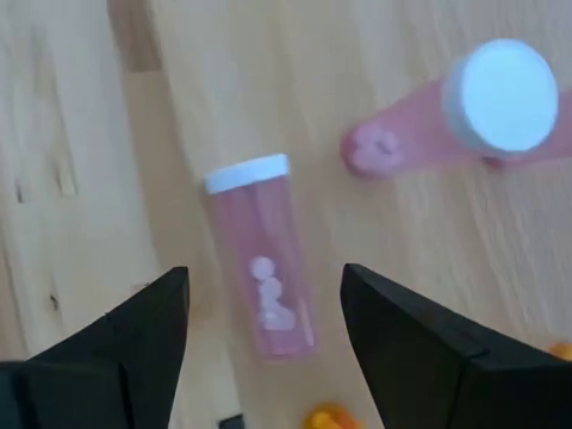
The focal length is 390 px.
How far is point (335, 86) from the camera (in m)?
0.308
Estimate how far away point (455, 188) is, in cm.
32.8
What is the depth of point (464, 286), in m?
0.327
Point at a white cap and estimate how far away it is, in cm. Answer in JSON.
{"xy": [499, 87], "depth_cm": 16.3}
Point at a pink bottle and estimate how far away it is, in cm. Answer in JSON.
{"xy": [480, 113], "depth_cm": 16.1}
